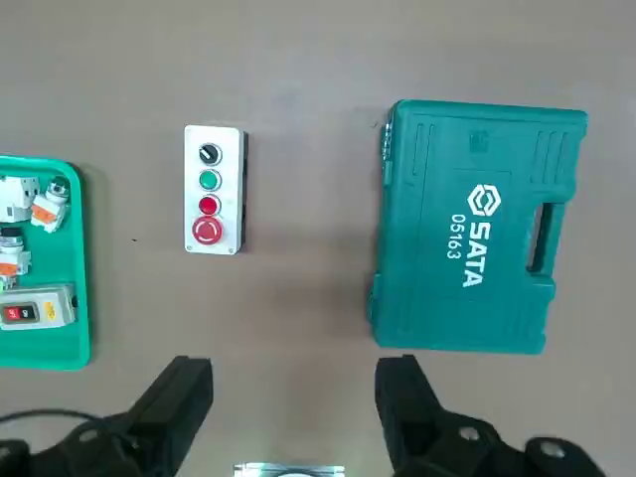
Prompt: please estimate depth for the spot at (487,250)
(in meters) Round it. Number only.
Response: 0.52

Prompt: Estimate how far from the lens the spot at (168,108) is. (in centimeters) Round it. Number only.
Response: 55

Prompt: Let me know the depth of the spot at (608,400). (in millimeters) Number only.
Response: 655

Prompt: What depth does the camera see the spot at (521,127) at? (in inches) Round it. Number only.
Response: 19

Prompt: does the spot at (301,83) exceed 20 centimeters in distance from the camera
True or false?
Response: true

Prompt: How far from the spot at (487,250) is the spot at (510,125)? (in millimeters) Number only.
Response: 165

